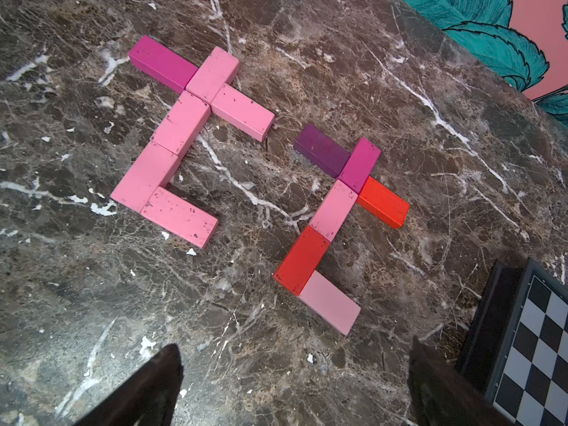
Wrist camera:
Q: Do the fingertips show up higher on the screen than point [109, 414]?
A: yes
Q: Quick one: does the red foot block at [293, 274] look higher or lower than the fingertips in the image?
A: higher
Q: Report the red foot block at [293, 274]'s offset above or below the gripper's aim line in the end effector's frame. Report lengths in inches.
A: 2.4 down
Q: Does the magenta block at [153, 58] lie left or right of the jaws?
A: left
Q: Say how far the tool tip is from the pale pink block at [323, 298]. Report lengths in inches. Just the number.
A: 5.7
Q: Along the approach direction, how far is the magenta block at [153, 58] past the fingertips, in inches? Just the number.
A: 8.6
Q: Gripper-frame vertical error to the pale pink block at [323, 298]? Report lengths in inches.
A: 3.2 down
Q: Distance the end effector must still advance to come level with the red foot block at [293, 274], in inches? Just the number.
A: 4.9
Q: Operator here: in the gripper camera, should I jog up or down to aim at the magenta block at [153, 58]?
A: up
